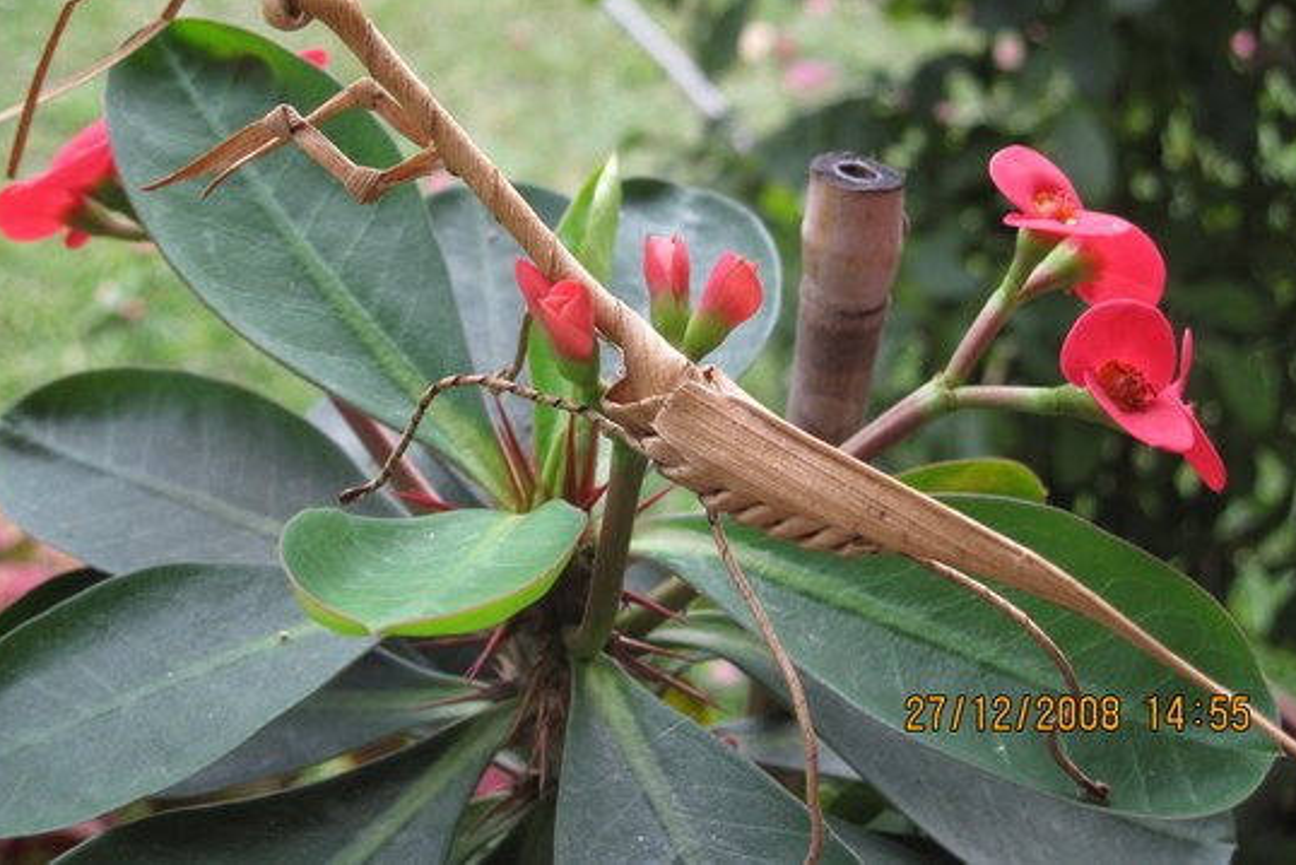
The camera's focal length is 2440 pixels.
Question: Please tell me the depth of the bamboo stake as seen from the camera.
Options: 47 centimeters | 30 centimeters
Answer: 47 centimeters

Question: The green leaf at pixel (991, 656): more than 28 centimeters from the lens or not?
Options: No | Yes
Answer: Yes

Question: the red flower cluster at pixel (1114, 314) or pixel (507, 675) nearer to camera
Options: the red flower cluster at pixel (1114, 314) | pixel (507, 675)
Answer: the red flower cluster at pixel (1114, 314)

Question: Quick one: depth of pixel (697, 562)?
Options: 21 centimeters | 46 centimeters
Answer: 46 centimeters

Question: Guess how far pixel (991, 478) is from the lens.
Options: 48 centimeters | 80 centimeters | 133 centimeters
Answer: 48 centimeters

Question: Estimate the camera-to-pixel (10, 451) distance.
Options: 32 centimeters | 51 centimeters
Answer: 51 centimeters

